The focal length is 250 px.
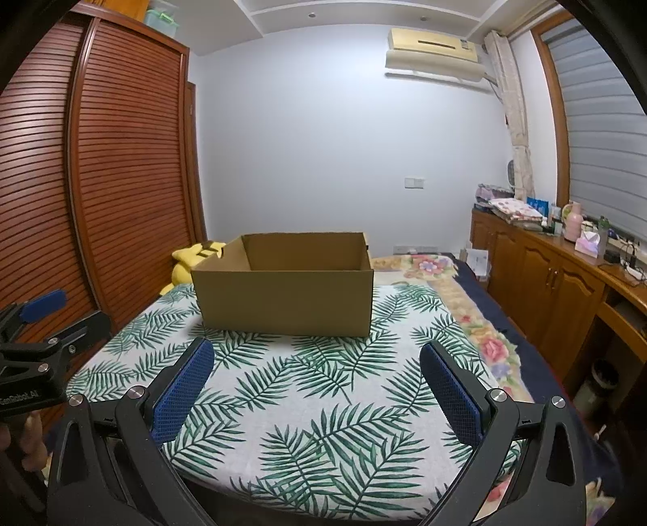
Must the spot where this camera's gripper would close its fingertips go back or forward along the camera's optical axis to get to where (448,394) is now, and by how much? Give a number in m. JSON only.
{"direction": "back", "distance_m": 0.050}

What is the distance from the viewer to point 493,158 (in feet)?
5.601

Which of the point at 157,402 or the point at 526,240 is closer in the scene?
the point at 157,402

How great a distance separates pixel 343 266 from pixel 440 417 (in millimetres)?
416

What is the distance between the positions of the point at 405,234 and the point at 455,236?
50.4 centimetres

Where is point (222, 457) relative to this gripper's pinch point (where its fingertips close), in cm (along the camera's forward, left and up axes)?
(6.7, 10.3, -16.7)

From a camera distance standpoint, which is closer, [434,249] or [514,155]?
[514,155]

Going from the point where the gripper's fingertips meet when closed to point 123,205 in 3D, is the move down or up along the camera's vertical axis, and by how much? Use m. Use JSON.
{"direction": "up", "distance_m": 0.288}

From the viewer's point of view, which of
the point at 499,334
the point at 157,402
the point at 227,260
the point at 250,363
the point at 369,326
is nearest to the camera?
the point at 157,402

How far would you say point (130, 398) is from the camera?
58mm

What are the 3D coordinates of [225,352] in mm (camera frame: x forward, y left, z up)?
(375, 152, -139)

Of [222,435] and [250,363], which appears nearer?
[222,435]

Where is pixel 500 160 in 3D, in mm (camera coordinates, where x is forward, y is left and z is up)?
(1697, -1711, 1008)

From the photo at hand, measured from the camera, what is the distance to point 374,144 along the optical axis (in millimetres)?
1855

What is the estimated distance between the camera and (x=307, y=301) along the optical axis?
0.385 metres

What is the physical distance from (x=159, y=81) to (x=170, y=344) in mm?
1223

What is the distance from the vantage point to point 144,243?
89.5 cm

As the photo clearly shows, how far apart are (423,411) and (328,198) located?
1986mm

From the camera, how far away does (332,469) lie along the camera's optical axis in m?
0.191

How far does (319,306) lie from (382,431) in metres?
0.212

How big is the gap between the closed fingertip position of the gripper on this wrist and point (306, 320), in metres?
0.276

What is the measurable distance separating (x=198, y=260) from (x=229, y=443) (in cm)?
100.3

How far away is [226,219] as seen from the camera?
2259 mm

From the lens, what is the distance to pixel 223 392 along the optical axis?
11.58 inches

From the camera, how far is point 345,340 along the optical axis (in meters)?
0.398

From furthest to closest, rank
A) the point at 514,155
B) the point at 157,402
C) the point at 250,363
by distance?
the point at 514,155, the point at 250,363, the point at 157,402

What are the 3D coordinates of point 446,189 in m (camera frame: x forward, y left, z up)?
(1.909, -1.141, 0.692)
